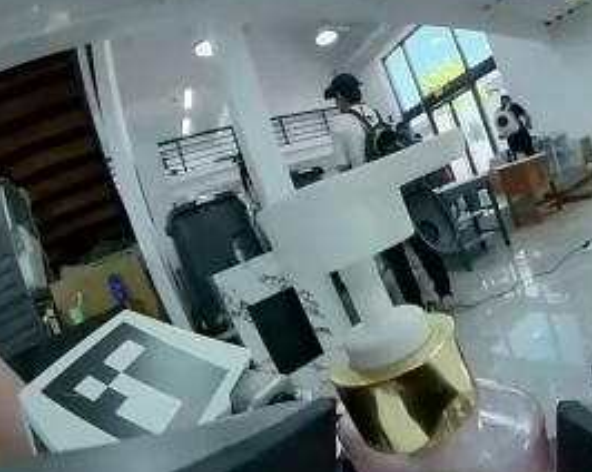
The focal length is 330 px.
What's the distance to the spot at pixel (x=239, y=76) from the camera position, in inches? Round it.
91 inches or so.
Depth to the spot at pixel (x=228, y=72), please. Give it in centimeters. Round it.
It's about 229 centimeters away.
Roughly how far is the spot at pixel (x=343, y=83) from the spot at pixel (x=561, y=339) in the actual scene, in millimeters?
I get 1877 millimeters.
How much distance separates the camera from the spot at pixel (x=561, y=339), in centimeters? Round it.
Somewhere near 103 centimeters.
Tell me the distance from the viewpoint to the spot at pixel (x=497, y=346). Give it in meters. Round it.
It's roughly 1.28 meters from the lens.
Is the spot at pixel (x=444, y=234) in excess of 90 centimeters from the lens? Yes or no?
Yes
